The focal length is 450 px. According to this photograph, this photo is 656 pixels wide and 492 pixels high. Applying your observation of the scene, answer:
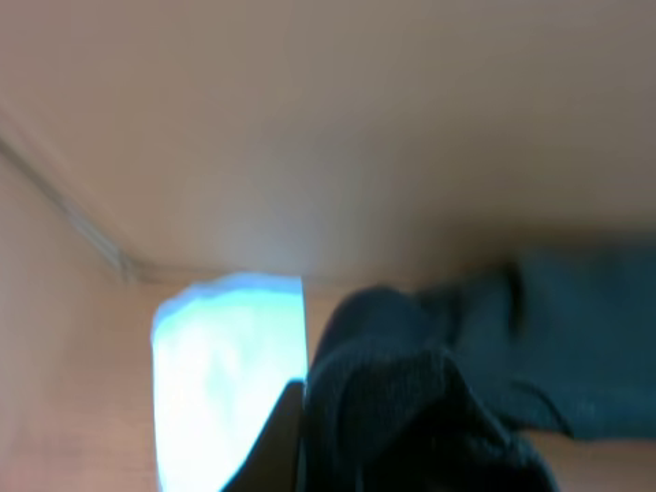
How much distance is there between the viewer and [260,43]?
31.8cm

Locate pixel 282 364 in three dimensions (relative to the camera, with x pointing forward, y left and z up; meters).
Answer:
(0.615, 0.063, -0.163)

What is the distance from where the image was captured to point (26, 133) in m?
0.490

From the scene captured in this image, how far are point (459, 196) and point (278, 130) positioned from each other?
17.2cm

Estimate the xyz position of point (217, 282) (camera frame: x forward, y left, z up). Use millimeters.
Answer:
(698, 172, -57)

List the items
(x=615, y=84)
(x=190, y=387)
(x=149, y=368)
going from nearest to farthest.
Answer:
1. (x=615, y=84)
2. (x=190, y=387)
3. (x=149, y=368)

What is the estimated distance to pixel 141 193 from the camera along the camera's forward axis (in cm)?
53.1

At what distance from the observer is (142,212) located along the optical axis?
1.873 ft

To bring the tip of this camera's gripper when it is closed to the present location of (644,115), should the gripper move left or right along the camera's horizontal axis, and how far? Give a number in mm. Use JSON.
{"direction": "right", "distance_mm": 215}

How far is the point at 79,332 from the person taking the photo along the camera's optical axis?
27.66 inches

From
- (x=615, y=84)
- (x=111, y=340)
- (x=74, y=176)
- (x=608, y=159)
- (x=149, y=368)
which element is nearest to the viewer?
(x=615, y=84)

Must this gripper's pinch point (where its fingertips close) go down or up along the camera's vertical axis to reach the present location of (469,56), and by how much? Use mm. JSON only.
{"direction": "up", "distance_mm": 159}

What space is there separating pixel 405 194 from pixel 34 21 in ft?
1.098

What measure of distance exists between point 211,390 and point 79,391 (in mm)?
207

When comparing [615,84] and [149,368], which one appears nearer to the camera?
[615,84]

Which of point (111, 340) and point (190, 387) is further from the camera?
point (111, 340)

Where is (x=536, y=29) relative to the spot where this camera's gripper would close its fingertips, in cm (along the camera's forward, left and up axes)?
(17.2, -12.6, 16.6)

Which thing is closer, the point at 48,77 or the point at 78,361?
the point at 48,77

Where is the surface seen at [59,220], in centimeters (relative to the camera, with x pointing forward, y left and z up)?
(64.4, 38.8, 3.6)

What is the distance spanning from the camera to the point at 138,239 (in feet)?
2.114

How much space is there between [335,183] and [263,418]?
1.077 feet

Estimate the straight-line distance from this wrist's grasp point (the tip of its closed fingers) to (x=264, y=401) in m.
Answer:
0.524

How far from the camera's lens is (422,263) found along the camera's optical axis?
50.9 centimetres

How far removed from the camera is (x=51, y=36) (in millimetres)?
358

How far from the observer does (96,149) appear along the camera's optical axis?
18.83 inches

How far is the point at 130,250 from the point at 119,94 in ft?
1.118

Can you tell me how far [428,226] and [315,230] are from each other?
5.08 inches
